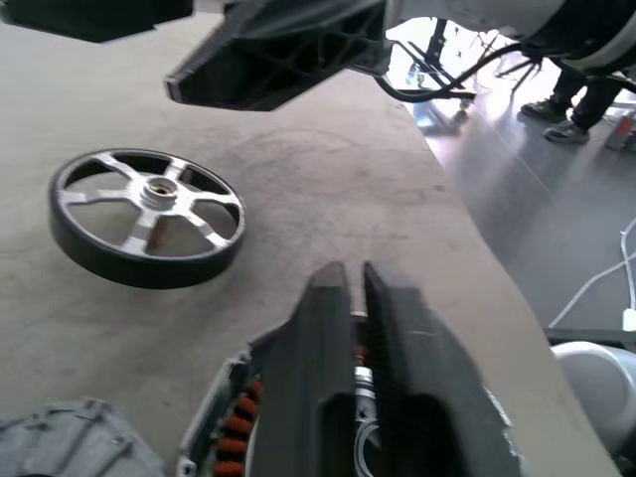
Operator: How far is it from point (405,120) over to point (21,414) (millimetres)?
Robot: 272 mm
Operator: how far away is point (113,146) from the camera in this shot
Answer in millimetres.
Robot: 218 mm
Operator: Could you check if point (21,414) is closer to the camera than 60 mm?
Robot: no
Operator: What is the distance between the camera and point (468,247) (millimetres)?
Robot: 196 mm
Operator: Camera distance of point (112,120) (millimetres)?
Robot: 239 mm
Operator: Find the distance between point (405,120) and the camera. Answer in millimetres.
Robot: 292 mm
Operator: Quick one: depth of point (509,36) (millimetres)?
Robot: 208 mm
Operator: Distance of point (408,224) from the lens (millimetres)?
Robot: 203 mm
